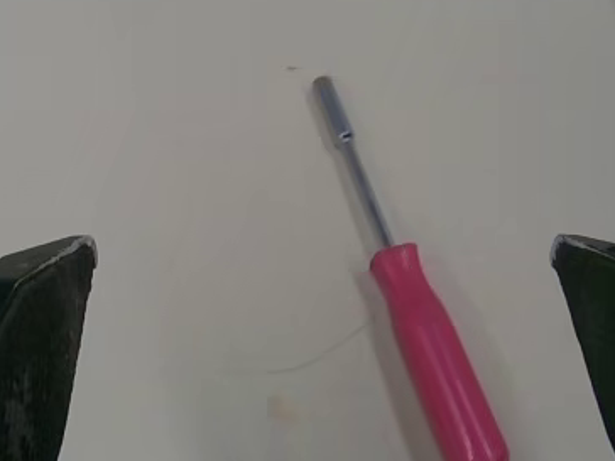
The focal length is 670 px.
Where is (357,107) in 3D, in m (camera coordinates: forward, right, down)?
(0.295, 0.022, -0.055)

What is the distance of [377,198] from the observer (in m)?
0.28

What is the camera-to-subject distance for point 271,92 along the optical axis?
297mm

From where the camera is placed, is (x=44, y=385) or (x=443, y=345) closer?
(x=44, y=385)

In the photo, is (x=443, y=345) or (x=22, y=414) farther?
(x=443, y=345)

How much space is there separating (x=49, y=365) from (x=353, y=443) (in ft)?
0.58

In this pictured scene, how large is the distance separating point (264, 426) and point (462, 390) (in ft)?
0.23

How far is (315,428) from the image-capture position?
243mm

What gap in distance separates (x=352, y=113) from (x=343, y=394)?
121 mm

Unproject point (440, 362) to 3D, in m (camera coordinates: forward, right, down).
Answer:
(0.235, 0.045, 0.045)

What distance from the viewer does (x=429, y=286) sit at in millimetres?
250

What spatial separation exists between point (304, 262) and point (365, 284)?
2.5cm

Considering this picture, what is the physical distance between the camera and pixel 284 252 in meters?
0.27

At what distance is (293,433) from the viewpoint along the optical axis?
0.793ft

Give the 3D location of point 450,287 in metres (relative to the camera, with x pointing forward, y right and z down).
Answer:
(0.265, 0.055, 0.022)

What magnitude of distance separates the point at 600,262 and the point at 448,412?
148 mm

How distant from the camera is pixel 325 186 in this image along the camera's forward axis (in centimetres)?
27.9

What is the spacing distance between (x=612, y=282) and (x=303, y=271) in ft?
0.59

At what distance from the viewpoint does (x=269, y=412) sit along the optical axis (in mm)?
244

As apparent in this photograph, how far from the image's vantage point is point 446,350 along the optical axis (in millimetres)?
237
